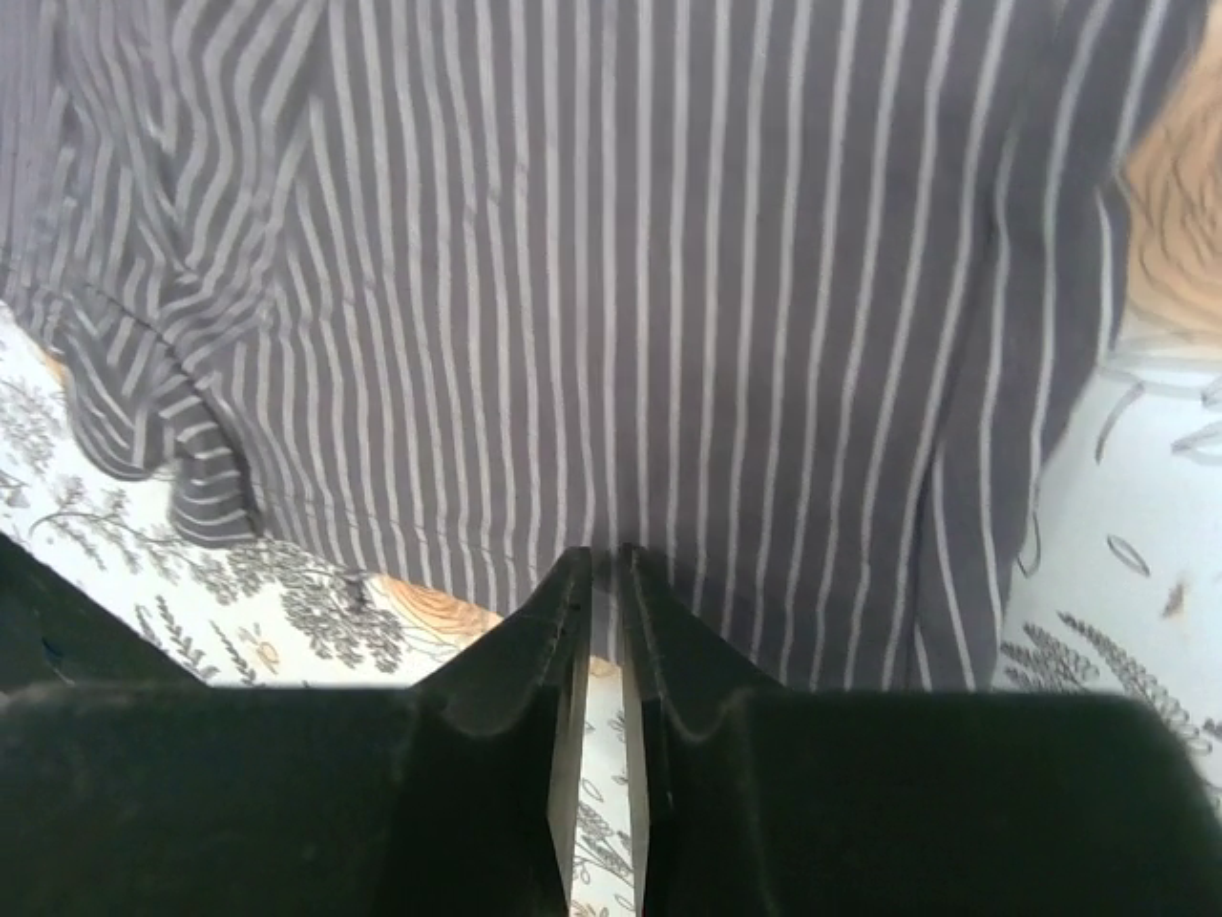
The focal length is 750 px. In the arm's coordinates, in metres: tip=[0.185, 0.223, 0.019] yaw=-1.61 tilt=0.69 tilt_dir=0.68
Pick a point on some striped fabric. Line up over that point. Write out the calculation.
Striped fabric: pixel (461, 287)
Going straight down, the gripper lands at: (614, 555)
Gap right in the picture ≈ -0.037 m
Gap up in the picture ≈ 0.051 m
Picture right, in the arm's axes = (cos(yaw), sin(yaw)) = (cos(-1.61), sin(-1.61)) = (-0.039, -0.999)
Picture up, in the arm's axes = (-sin(yaw), cos(yaw)) = (0.999, -0.039)
Move = gap right × picture right + gap up × picture up = -0.037 × (-0.039, -0.999) + 0.051 × (0.999, -0.039) = (0.052, 0.035) m
New position = tip + move = (0.185, 0.223) + (0.052, 0.035) = (0.237, 0.258) m
Length of the move = √(0.052² + 0.035²) = 0.063 m
Lined up before moving (within 0.02 m)? 0.063 ≥ 0.02, so no
